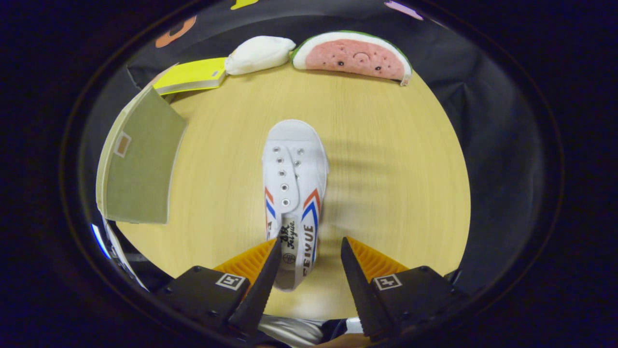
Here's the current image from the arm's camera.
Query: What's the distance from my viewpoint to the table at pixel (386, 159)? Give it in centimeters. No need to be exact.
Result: Around 23 cm.
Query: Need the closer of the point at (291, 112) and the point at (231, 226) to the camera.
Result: The point at (231, 226) is closer.
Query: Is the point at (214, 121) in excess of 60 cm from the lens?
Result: no
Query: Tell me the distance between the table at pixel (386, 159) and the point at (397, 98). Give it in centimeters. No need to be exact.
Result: The distance is about 19 cm.
